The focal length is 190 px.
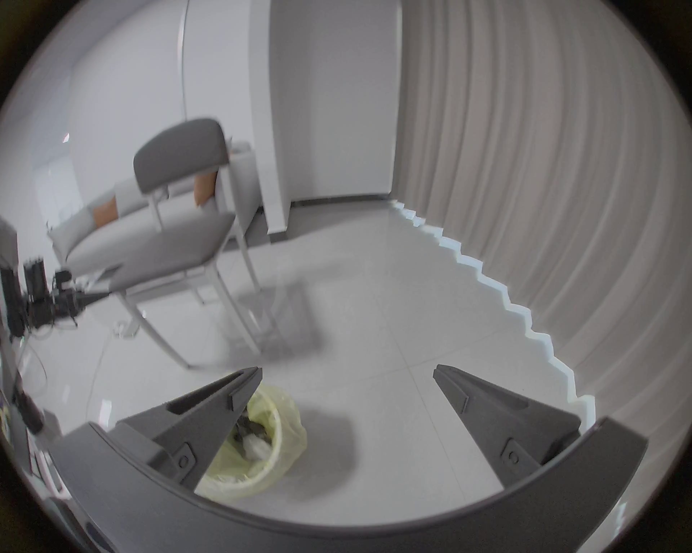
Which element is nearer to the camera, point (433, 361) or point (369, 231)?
point (433, 361)

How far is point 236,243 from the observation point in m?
1.323

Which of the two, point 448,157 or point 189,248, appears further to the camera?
point 448,157

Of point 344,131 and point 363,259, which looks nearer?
point 363,259

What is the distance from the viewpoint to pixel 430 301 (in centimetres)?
84.6

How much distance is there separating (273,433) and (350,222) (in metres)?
1.474

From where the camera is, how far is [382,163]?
5.827 ft

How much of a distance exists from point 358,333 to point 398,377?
22.8 cm

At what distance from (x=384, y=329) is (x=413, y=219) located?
1.245 metres

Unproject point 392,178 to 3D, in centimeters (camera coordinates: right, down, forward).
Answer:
(51.3, -109.0, 189.3)

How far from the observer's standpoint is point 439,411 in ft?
1.558

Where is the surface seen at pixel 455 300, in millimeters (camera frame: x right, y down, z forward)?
(540, 117, 843)

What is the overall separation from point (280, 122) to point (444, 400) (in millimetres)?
2177

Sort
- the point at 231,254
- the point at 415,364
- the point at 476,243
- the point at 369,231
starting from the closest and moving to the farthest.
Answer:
the point at 415,364, the point at 476,243, the point at 231,254, the point at 369,231

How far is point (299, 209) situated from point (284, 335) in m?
1.460

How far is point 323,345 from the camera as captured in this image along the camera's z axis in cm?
68.5

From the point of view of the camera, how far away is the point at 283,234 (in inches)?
50.54

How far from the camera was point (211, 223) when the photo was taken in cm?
52.0

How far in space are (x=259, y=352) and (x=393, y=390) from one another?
499mm

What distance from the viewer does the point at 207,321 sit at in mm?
757

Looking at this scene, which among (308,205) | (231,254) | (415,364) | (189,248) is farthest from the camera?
(308,205)

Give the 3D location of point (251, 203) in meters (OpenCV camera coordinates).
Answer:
(-0.768, -0.599, 1.361)

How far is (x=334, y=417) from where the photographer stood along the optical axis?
0.484m
